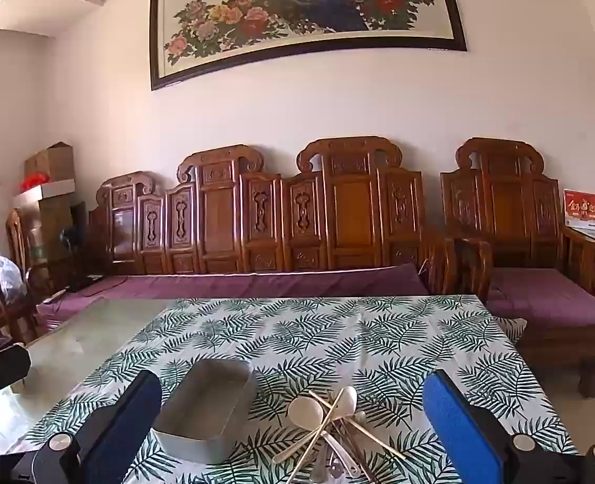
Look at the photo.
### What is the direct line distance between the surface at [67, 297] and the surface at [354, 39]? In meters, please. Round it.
2.0

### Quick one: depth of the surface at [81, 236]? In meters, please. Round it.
1.9

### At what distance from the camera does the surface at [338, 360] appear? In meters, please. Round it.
0.6

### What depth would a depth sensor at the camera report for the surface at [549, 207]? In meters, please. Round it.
1.3

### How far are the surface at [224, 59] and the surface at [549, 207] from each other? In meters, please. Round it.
1.9

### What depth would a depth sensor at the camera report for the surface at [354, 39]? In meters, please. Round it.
1.4

